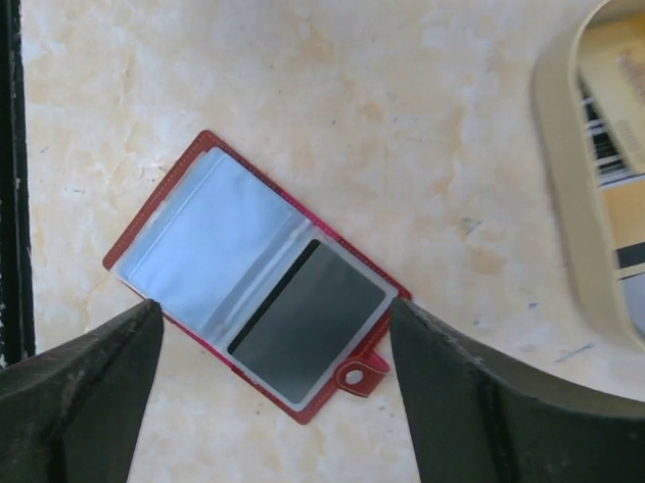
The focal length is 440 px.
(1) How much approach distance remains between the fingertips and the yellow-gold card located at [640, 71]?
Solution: About 140 mm.
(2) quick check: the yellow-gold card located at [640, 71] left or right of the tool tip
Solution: Right.
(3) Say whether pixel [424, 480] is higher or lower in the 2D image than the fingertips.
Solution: Lower.
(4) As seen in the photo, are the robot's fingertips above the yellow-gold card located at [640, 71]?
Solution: No.
